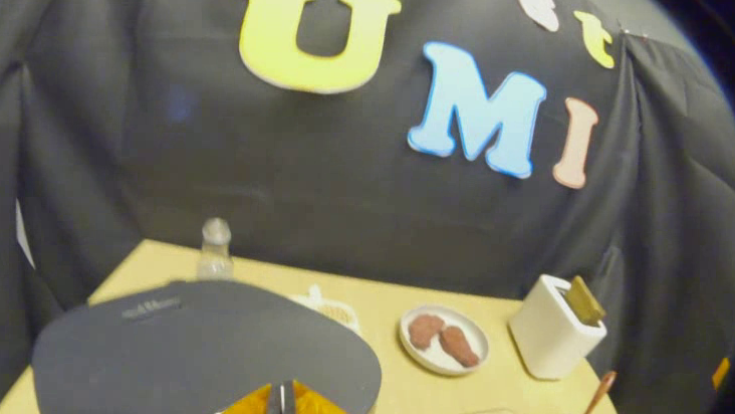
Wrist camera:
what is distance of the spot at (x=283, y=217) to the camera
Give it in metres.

0.733 m

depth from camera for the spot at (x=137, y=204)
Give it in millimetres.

638 mm

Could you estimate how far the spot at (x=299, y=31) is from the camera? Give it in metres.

0.579 m

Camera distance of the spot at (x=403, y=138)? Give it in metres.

0.721 m

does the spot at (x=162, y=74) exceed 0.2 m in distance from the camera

Yes

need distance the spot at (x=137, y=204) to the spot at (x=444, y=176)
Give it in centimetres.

76.4 cm

